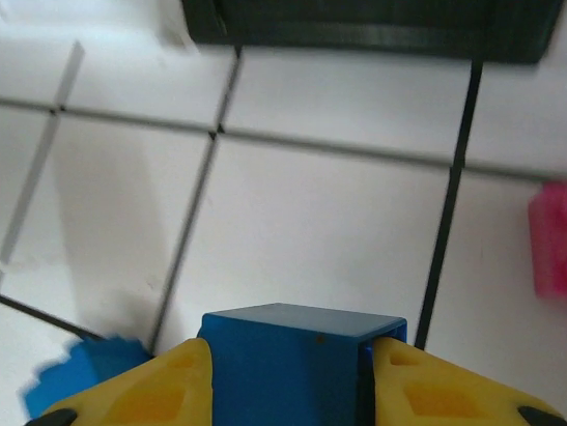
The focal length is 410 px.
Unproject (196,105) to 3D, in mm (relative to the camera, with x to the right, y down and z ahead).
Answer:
(-40, -49, 188)

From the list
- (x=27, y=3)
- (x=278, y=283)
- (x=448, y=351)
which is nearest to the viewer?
(x=448, y=351)

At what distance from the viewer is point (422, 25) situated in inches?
4.86

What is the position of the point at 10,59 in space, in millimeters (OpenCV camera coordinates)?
(-161, -90, 239)

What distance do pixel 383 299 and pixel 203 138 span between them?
0.102 m

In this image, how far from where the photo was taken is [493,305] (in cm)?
13.2

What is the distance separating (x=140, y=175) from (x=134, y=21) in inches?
2.57

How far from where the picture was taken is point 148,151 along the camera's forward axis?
19.1cm

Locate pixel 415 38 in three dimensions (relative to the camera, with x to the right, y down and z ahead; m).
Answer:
(0.041, -0.054, 0.126)

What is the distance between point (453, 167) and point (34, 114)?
21.4 cm

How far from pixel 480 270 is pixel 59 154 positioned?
7.91 inches

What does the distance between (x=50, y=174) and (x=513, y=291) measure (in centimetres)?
21.3

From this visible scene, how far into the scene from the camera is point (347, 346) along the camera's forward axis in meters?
0.075

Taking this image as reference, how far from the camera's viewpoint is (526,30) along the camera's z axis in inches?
4.39

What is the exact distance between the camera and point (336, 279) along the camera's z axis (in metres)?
0.150

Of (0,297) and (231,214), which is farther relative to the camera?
(0,297)

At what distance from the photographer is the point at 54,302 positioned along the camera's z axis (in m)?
0.189

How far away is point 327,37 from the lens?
136mm

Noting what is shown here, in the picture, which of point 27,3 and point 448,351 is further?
point 27,3

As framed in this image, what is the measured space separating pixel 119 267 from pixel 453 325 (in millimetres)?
138

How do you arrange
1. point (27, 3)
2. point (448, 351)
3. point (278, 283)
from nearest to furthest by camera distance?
1. point (448, 351)
2. point (278, 283)
3. point (27, 3)

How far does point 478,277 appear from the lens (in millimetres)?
135

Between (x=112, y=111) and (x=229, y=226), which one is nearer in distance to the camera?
(x=229, y=226)
